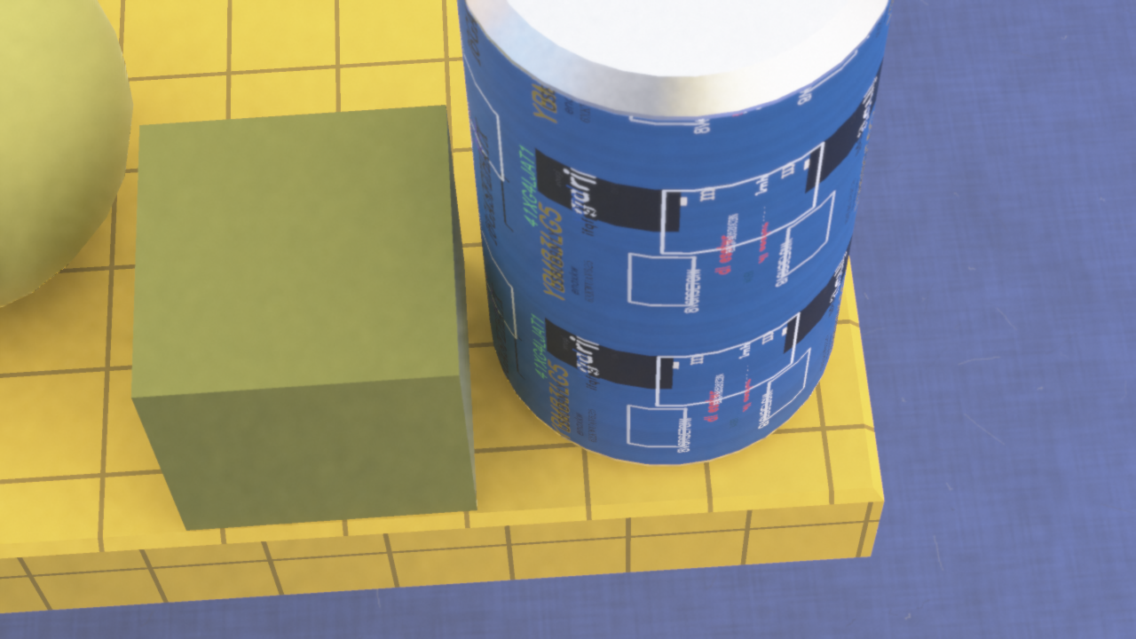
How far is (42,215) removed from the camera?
39.8 cm

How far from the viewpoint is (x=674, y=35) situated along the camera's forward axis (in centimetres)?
31.7

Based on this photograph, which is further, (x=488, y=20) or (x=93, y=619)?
(x=93, y=619)

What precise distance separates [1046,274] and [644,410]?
32.49 inches

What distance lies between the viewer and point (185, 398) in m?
0.369

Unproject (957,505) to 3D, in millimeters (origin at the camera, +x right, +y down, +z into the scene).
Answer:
(194, 92, 1121)

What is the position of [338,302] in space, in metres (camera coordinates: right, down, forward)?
(-0.038, -0.003, 0.376)

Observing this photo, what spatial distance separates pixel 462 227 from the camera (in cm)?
44.5

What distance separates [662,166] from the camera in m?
0.326

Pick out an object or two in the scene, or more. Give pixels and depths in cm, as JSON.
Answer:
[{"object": "cube", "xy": [303, 318], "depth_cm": 37.4}]

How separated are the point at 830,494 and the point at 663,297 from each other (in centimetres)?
7.5

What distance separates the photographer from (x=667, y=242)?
345 millimetres

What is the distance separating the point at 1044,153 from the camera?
1.221m

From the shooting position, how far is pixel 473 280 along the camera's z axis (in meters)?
0.439

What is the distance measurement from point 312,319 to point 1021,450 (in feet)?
2.657

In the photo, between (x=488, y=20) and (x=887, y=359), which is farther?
(x=887, y=359)

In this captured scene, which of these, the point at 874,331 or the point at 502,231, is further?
the point at 874,331
